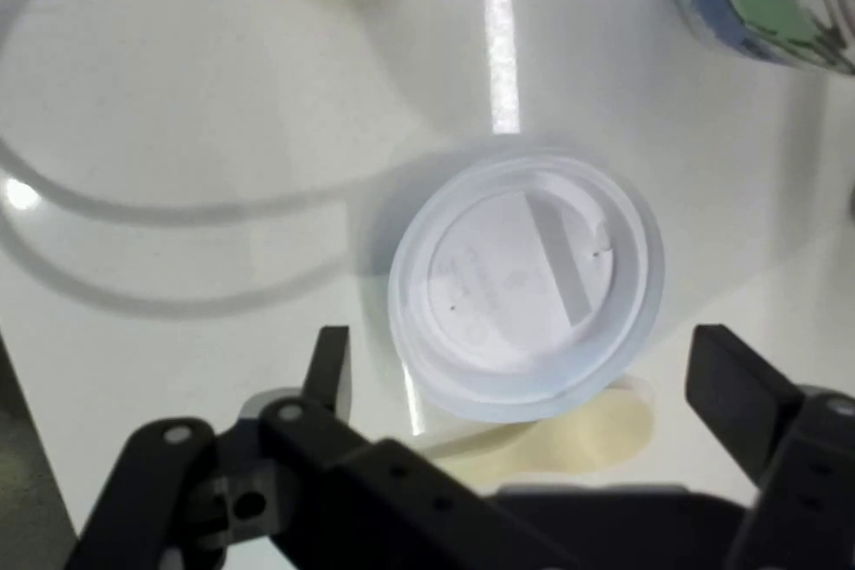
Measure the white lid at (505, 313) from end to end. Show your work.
Real span ≈ 9.8 cm
Edges: (446, 410), (597, 168)
Span in the image = √((597 - 446)² + (410 - 168)²) = 285 px
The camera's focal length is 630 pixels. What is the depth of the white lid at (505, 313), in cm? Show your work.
Depth = focal length · real span / span in the image = 630 · 9.8 / 285 = 21.7 cm
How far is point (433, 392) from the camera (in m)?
0.223
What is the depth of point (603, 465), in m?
0.241
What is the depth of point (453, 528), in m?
0.080
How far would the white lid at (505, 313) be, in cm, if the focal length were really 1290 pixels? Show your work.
Depth = focal length · real span / span in the image = 1290 · 9.8 / 285 = 44.4 cm
